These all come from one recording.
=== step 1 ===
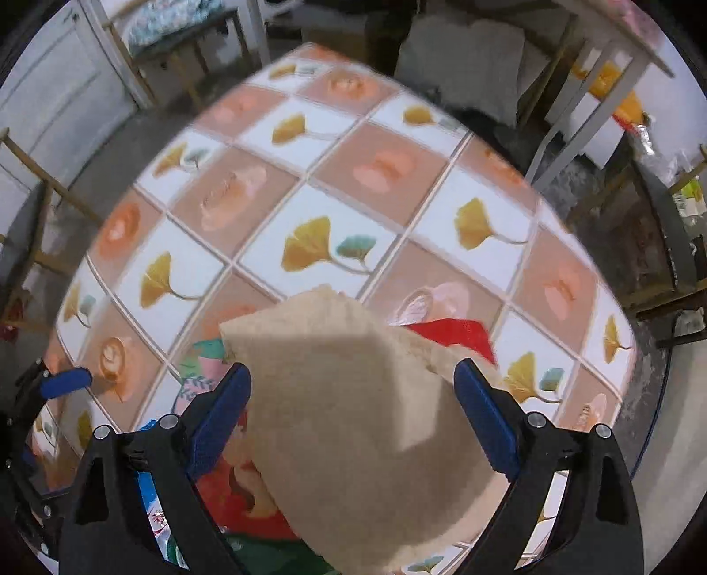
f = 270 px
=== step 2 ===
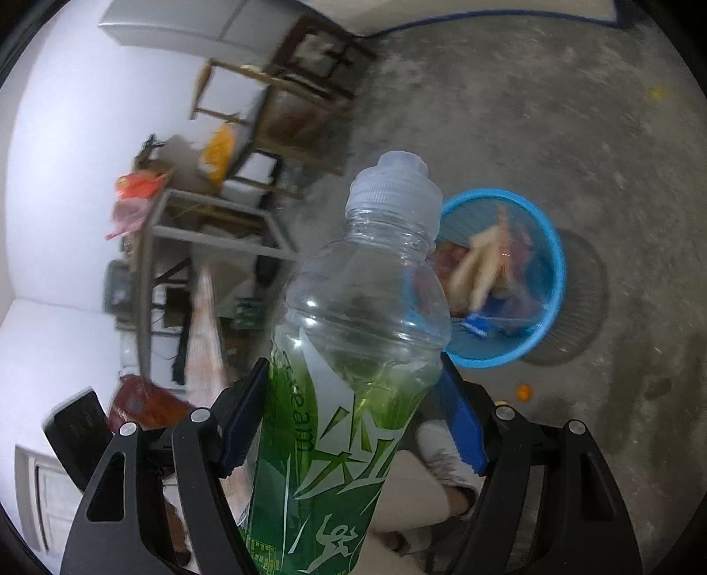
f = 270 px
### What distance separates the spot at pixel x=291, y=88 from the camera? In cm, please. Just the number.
87.5

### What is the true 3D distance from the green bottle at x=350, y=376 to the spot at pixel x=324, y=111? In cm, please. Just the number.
146.9

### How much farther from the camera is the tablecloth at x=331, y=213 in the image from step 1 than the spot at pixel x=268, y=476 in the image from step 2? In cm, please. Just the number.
13.7

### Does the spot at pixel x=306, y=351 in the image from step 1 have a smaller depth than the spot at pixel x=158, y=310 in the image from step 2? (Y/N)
Y

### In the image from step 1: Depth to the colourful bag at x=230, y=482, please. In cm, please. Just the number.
16.0

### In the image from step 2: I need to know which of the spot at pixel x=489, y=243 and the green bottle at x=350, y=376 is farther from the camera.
spot at pixel x=489, y=243

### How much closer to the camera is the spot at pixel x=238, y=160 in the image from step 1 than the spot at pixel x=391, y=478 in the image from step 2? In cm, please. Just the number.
16.4

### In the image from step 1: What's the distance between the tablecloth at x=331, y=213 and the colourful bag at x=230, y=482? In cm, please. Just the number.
23.8

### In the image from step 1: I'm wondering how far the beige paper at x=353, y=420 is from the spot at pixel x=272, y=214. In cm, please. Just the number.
17.6

